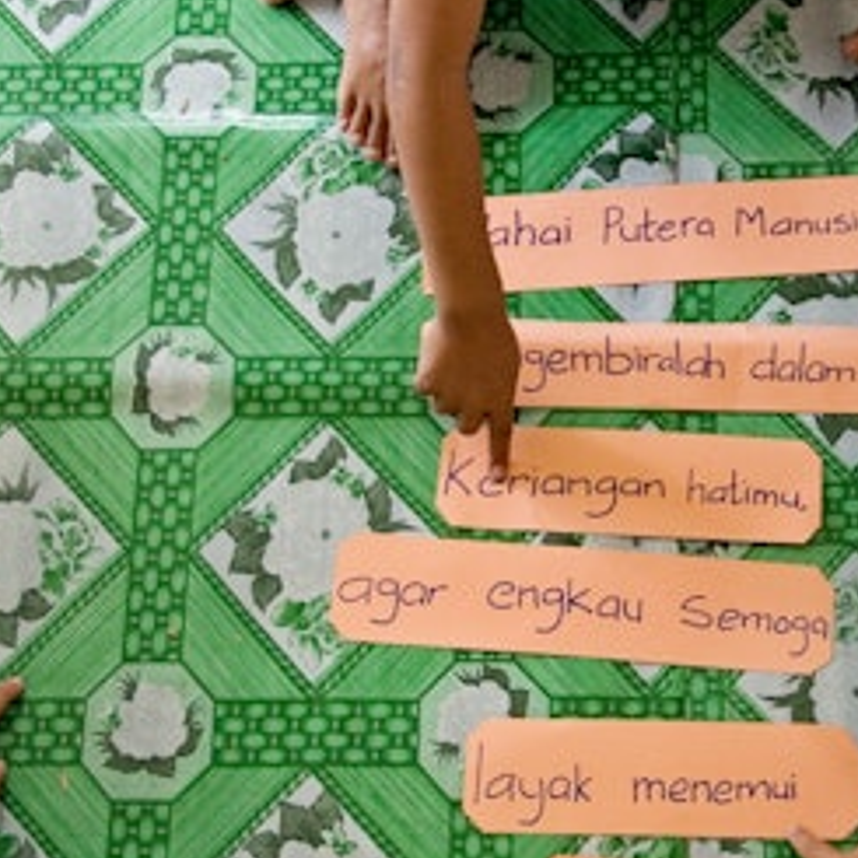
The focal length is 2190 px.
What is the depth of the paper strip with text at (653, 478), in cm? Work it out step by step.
Opposite edges: (437, 475), (823, 494)
Actual size ≈ 22.0 cm
Apparent size = √((823 - 437)² + (494 - 475)²) = 386 px
Depth = focal length · actual size / apparent size = 2190 · 22.0 / 386 = 124.8 cm
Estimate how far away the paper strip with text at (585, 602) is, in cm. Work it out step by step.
Opposite edges: (331, 586), (832, 621)
Actual size ≈ 28.1 cm
Apparent size = √((832 - 331)² + (621 - 586)²) = 502 px
Depth = focal length · actual size / apparent size = 2190 · 28.1 / 502 = 122.6 cm
